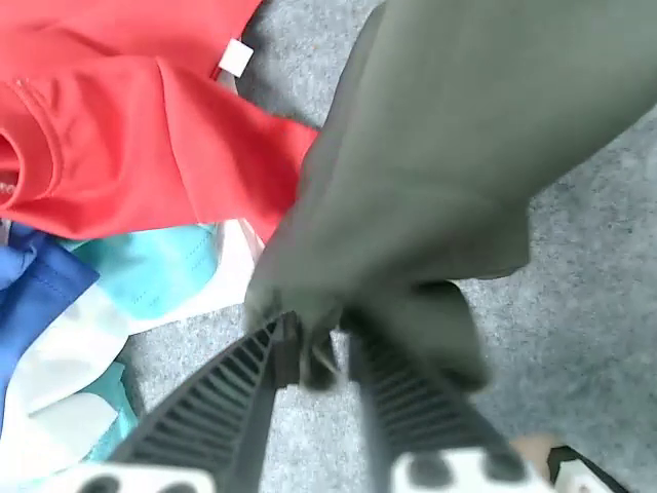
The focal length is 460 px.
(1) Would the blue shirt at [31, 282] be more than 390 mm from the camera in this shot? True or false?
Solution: false
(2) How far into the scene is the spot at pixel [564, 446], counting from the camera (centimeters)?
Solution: Somewhere near 23.7 cm.
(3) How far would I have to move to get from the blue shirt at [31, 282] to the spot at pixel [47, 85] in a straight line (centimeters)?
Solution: That's roughly 7.6 cm.
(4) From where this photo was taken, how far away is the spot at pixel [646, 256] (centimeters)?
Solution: Depth: 22.1 cm.
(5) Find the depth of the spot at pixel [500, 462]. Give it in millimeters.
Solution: Around 78 mm.
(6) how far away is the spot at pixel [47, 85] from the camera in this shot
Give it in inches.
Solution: About 6.4 in from the camera.
